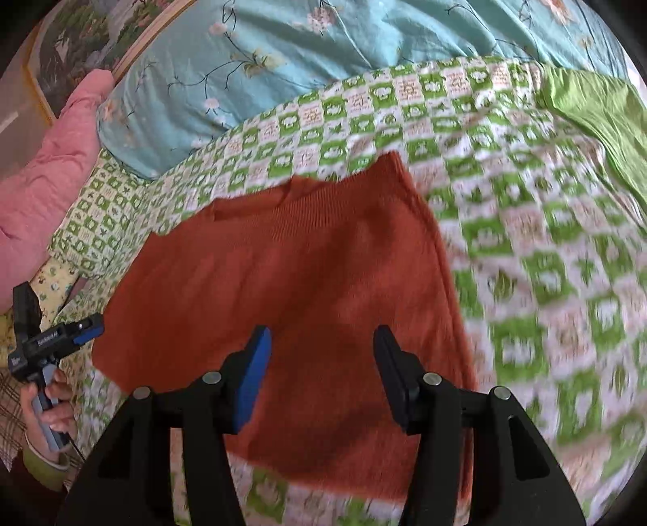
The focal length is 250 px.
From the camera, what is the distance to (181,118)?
42.1 centimetres

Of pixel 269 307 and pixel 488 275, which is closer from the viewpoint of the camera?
pixel 488 275

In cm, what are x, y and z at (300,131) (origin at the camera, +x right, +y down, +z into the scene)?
(-3.5, -22.3, 36.5)

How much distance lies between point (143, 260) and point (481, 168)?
0.481m

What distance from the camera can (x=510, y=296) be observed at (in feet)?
0.436

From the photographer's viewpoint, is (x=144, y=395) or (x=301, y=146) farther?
(x=301, y=146)

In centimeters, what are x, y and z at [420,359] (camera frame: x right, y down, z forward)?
(5.3, 5.0, 12.0)

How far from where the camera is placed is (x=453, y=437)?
49 mm

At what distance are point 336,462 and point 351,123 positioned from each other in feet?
1.315

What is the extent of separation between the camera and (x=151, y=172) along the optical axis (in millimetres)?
574

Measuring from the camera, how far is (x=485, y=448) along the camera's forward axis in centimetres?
4.9

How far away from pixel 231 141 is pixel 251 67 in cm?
15.5

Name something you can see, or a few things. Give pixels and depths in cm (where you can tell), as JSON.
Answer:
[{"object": "light blue floral quilt", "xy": [324, 61], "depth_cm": 32.1}, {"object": "plain green cloth", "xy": [599, 109]}, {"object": "pink padded cloth", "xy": [49, 162]}]

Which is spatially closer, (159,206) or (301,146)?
(301,146)

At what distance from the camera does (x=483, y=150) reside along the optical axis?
21.5 centimetres

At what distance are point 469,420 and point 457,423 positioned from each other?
1.7cm

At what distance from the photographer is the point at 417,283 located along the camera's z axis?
15.7 centimetres

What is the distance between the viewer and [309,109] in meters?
0.355
